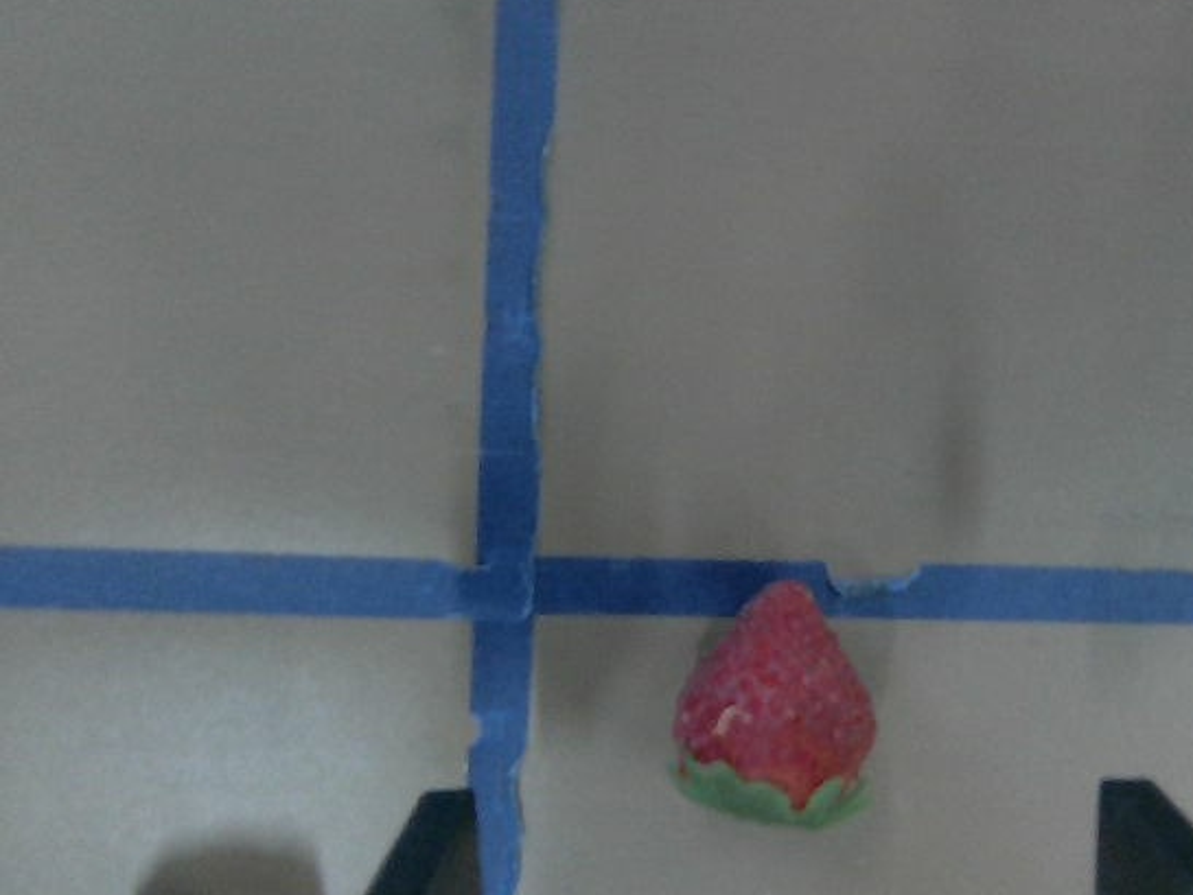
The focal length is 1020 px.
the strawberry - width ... 1 inch
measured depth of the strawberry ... 6 inches
